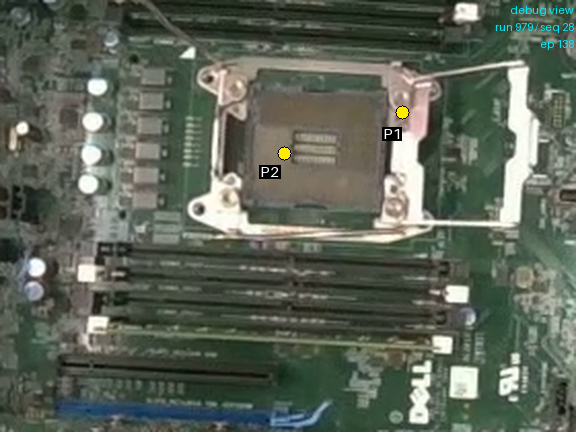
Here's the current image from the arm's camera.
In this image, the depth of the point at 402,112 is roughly 0.34 metres.
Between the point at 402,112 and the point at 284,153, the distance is 0.05 metres.
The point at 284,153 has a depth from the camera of 0.35 metres.
